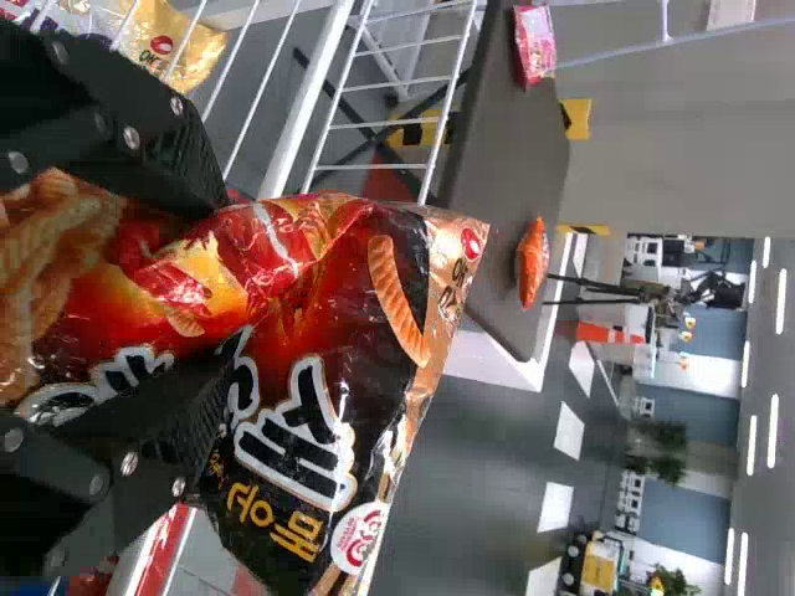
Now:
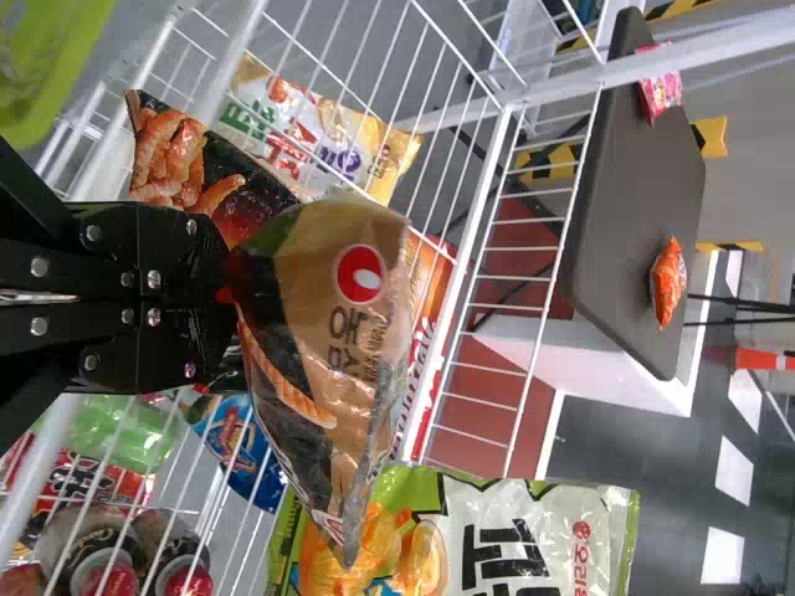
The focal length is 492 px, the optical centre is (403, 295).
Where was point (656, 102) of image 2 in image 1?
[532, 68]
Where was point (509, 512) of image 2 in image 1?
out of view
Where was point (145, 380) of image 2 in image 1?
on the gripper
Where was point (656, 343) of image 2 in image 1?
[517, 322]
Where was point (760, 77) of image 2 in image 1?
[622, 63]
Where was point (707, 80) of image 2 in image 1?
[576, 59]
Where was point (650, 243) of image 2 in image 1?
[517, 221]
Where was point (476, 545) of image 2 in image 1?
out of view
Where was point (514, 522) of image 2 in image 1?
out of view
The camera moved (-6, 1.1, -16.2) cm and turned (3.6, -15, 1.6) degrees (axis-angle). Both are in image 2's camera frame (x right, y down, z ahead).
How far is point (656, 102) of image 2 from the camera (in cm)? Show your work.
In image 1: (532, 68)
Lens distortion: small
Corrected for the turn = (532, 68) rotated by (-3.6, 15, -1.6) degrees = (670, 77)
Disparity in y = 77 - 102 = -25 px
Pixels from centre = 77 - 295 = -218 px
Depth = (focal length * move down - pixels from centre * move ahead) / disparity = (492 * 1.1 - (-218) * (-16.2)) / (-25) = (541.2 - 3531.6) / (-25) = -2990.4 / (-25) = 119.6 cm
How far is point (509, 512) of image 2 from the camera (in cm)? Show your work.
In image 1: out of view, so can't triangulate
Estimated depth ~ 29.8 cm
